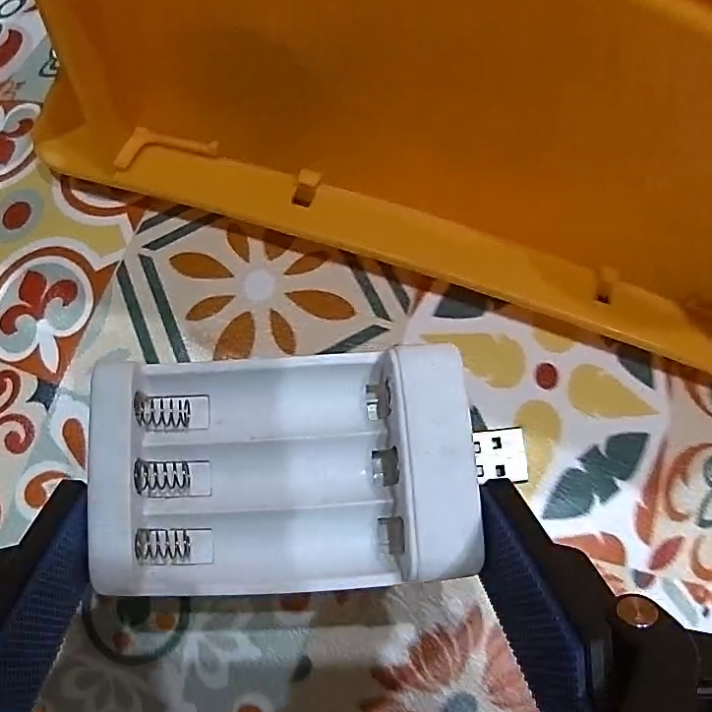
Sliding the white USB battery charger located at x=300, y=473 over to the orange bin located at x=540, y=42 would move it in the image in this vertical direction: up.
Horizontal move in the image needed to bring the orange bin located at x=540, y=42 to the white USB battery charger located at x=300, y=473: left.
